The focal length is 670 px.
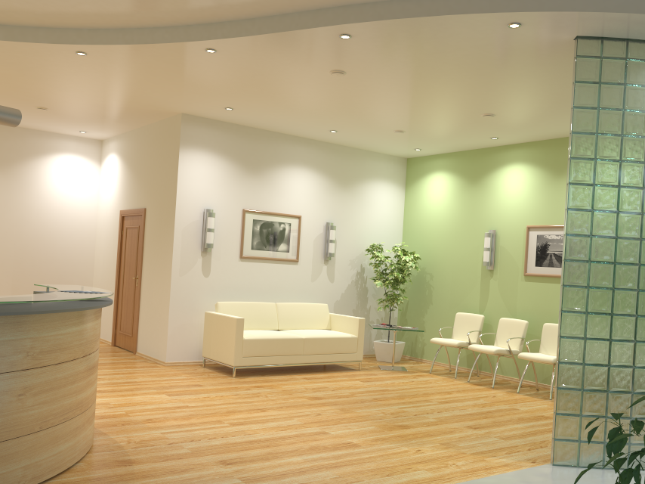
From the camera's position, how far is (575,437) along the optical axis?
5143 mm

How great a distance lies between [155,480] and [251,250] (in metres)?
5.50

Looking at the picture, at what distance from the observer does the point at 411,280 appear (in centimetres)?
1105

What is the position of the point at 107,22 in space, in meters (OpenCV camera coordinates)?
(-1.93, -1.96, 6.09)

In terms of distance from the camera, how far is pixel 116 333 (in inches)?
409

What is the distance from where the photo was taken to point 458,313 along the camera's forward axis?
32.6ft

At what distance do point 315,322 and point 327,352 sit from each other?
76 centimetres

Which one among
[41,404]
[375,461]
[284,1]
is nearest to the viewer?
[41,404]

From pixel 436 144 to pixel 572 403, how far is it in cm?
556

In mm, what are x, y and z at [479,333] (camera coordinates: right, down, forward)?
(2255, 1310, 9573)

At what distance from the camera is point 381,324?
9.96 m

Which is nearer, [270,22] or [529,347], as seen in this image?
[270,22]

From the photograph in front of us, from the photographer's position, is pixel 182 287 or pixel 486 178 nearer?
pixel 182 287

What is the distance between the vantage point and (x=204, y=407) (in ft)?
21.3

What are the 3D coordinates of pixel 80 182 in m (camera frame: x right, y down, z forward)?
(-4.06, -0.99, 11.32)

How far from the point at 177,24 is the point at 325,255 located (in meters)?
4.98

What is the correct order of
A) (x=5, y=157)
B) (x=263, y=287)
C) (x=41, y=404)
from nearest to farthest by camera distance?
(x=41, y=404), (x=263, y=287), (x=5, y=157)

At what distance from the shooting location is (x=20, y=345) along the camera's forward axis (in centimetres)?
387

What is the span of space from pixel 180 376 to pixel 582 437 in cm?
476

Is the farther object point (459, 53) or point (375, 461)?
point (459, 53)

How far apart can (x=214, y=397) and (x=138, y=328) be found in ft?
10.2

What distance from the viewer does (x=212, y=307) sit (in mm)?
9224

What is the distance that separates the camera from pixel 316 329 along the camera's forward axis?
9753 mm
